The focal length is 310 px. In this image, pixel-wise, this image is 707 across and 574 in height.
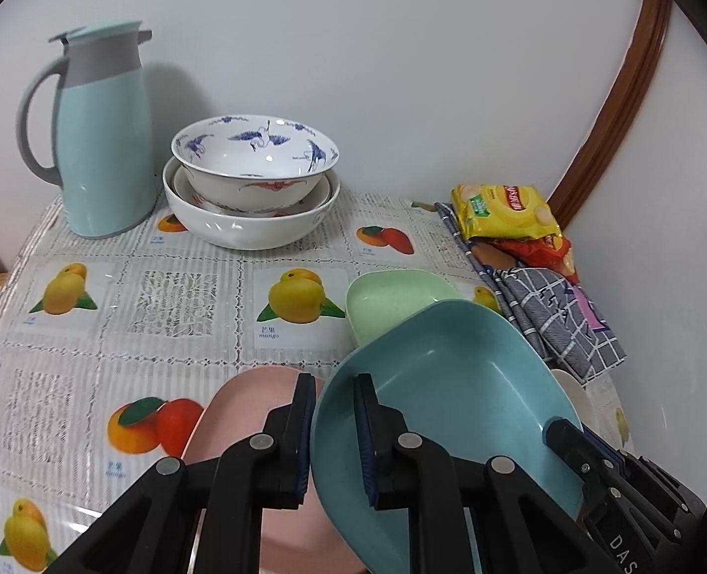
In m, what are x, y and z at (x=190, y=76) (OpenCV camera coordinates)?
(-0.199, -0.274, 0.279)

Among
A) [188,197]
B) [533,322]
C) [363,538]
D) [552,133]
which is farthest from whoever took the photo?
[552,133]

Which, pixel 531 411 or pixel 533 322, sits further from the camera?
pixel 533 322

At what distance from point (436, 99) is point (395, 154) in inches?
4.55

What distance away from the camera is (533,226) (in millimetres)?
425

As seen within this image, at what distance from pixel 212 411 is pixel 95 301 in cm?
16.6

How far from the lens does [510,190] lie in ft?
1.47

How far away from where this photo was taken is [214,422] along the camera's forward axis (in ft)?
0.57

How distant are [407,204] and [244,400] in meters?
0.41

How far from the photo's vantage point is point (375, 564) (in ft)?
0.27

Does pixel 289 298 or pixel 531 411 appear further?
pixel 289 298

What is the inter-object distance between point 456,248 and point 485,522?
436mm

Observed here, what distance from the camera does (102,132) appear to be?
186 millimetres

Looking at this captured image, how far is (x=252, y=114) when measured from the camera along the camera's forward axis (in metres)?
0.34

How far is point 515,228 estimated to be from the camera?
1.408 ft

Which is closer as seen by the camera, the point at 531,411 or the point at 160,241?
the point at 531,411

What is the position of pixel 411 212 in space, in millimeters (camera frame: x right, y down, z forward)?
(95, -122, 482)

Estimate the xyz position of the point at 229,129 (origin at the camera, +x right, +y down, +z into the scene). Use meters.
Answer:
(-0.151, -0.202, 0.325)

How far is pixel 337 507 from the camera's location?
0.311ft

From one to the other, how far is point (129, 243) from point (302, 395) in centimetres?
29.2

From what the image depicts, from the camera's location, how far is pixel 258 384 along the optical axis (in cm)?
20.1

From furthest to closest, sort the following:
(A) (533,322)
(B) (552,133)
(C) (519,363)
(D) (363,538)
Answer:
1. (B) (552,133)
2. (A) (533,322)
3. (C) (519,363)
4. (D) (363,538)

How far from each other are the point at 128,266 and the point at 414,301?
1.017ft
